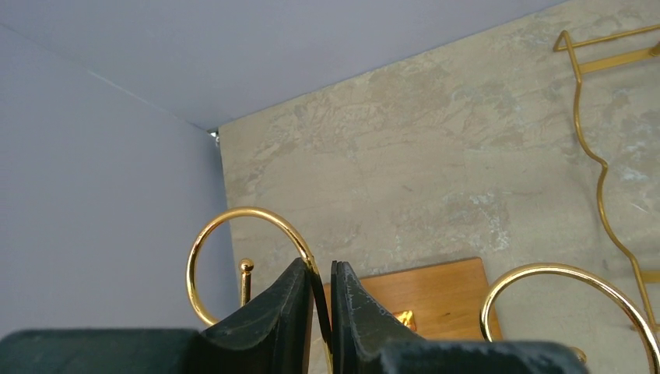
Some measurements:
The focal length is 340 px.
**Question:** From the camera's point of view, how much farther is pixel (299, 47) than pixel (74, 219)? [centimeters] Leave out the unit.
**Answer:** 8.9

